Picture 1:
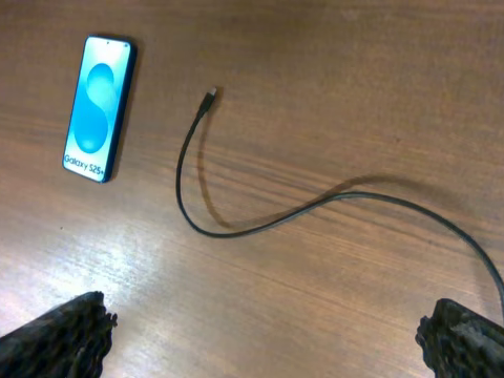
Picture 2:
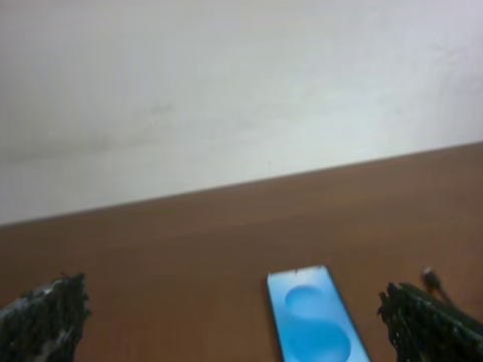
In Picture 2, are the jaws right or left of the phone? Left
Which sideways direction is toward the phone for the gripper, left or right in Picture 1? Left
